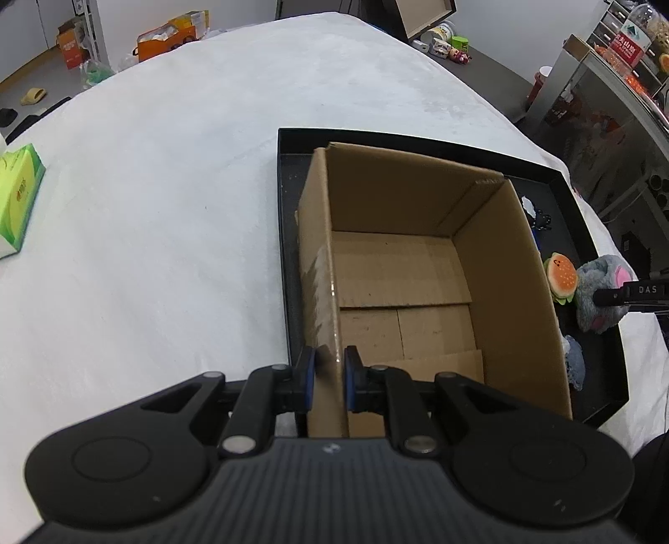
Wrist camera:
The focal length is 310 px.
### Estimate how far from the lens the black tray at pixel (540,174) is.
That's 36.7 centimeters.

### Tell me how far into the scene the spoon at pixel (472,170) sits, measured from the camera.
The camera can't see the spoon from here.

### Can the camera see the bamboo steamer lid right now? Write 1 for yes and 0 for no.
0

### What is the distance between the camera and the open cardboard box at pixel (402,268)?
Around 25.2 centimeters.

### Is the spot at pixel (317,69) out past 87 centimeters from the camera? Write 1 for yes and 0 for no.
0

